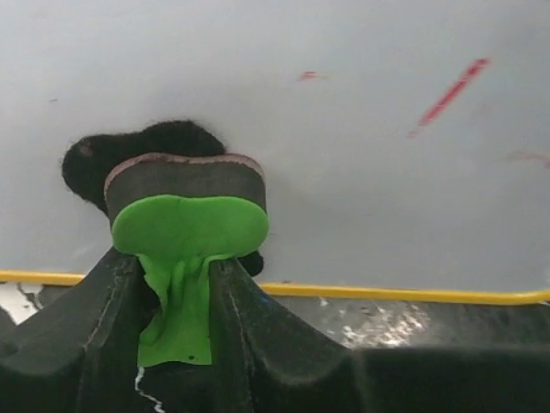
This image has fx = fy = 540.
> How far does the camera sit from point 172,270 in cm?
around 13.0 cm
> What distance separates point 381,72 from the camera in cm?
around 11.4 cm
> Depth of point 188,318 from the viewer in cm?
around 13.5 cm
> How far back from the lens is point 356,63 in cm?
around 11.2 cm
